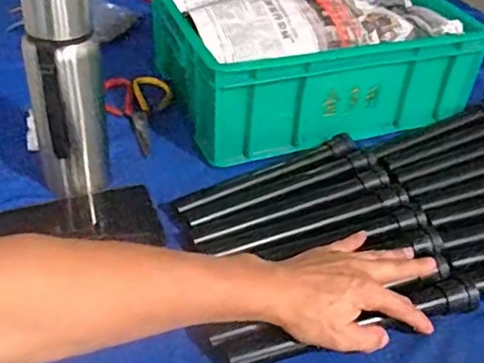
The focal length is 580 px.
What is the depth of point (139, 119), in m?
0.780
